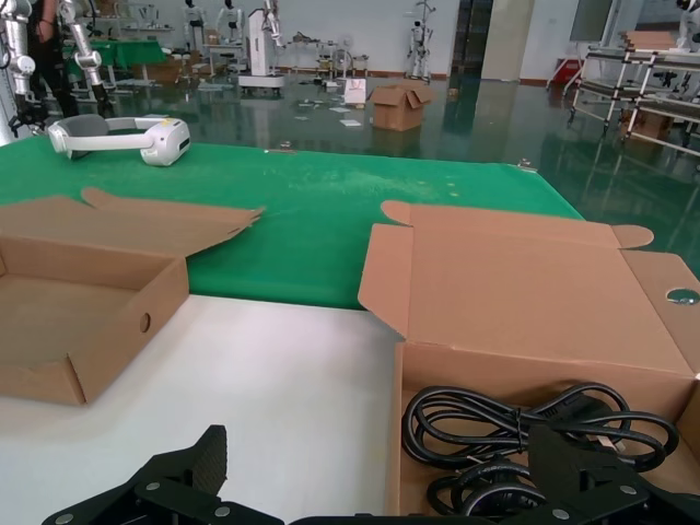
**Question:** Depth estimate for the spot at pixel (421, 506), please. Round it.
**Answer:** 28 cm

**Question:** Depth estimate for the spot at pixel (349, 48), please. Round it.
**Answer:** 675 cm

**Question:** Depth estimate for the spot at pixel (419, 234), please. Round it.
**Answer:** 49 cm

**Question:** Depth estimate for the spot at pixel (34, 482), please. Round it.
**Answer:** 29 cm

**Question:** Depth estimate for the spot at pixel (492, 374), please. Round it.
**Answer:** 35 cm

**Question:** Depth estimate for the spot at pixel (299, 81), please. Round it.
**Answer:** 708 cm

